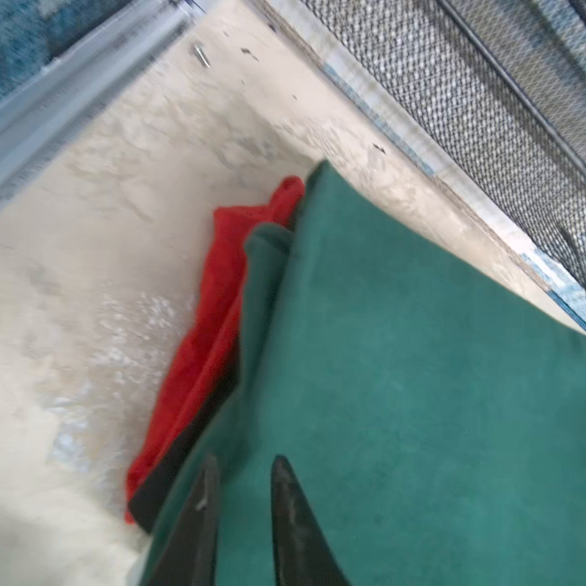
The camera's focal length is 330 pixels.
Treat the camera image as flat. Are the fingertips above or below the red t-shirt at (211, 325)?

below

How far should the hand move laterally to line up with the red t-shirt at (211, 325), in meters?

0.018 meters left

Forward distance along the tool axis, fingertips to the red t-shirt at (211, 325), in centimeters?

9.1 centimeters

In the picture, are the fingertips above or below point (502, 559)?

above

